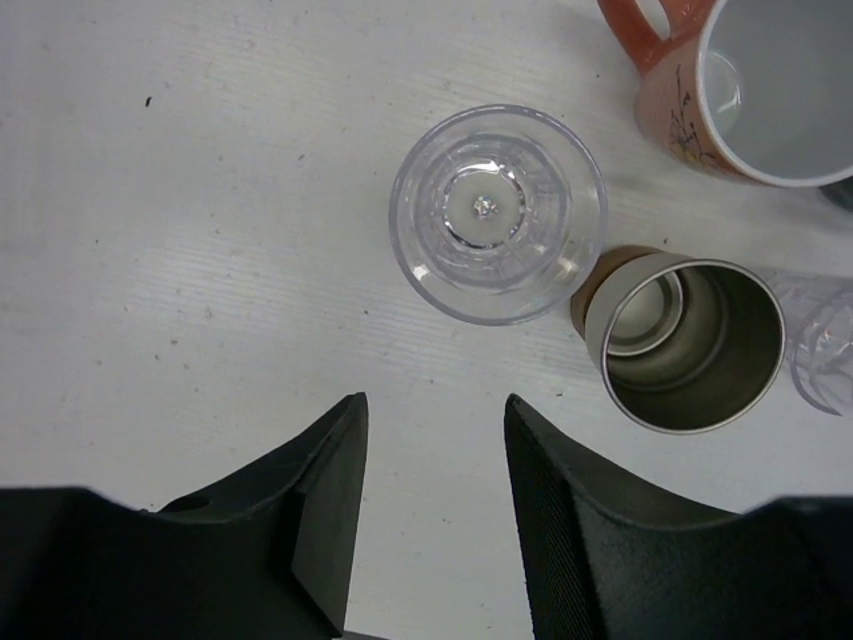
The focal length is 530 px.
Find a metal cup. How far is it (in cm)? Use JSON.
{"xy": [683, 332], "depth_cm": 29.1}
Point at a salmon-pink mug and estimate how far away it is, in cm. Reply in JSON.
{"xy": [744, 96], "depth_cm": 26.2}
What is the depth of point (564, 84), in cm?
26.7
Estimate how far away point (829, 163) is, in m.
0.185
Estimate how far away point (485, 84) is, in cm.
26.8
